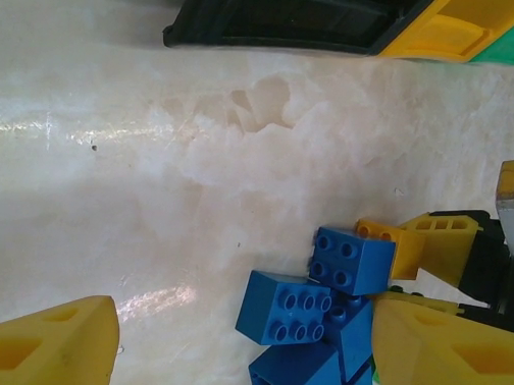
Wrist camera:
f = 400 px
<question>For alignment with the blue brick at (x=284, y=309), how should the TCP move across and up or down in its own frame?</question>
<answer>1.9cm right; 7.7cm down</answer>
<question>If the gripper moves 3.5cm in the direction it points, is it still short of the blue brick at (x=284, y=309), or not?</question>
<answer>yes</answer>
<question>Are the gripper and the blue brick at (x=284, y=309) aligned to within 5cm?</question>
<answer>no</answer>
